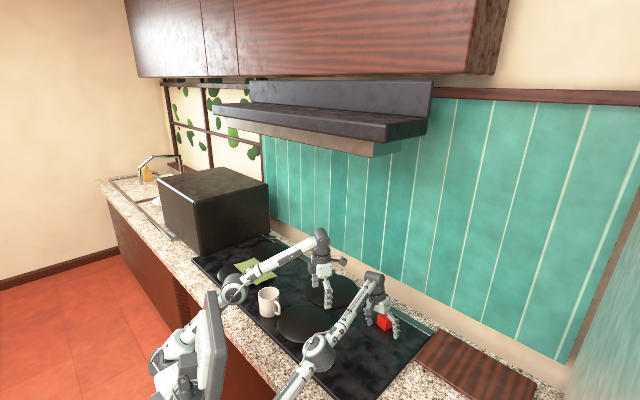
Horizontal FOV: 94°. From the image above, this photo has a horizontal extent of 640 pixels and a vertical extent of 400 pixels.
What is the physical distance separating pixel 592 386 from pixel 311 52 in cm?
136.2

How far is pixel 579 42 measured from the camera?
903 mm

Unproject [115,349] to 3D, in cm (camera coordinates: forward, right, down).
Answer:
(226.5, -153.8, 112.4)

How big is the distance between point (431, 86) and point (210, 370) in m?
1.043

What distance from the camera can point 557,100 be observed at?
3.012 feet

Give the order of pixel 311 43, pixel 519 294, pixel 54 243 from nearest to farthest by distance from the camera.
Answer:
pixel 519 294 → pixel 311 43 → pixel 54 243

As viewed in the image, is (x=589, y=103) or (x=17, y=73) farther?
(x=17, y=73)

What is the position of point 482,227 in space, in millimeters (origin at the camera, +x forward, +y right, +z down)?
(1189, 641, 109)

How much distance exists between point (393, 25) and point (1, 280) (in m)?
4.039

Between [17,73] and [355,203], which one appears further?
[17,73]

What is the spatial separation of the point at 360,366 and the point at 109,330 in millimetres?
2342

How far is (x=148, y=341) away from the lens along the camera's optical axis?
233.9cm

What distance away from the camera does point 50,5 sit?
2.680m

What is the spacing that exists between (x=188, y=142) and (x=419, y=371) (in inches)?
120.45

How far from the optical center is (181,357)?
0.833 m

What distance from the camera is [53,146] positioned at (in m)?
2.945

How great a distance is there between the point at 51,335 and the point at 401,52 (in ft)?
10.410

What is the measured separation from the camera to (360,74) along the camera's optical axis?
46.10 inches

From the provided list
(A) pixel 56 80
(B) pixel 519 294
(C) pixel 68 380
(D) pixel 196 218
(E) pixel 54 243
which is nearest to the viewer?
(B) pixel 519 294

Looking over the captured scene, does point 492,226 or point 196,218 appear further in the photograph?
point 196,218

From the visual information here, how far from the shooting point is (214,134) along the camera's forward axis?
2687 mm

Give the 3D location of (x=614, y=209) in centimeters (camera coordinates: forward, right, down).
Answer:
(89.9, 87.9, 2.8)

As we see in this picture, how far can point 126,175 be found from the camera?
10.714 feet
